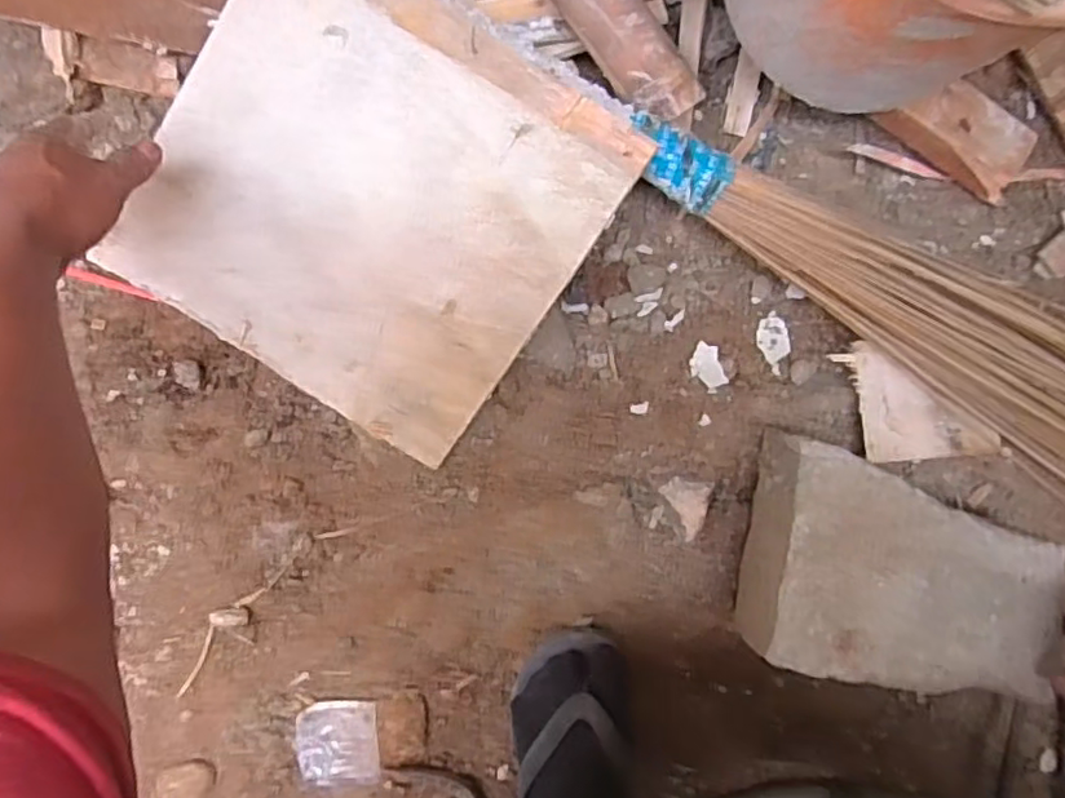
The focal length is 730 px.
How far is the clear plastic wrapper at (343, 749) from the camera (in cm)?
64.2
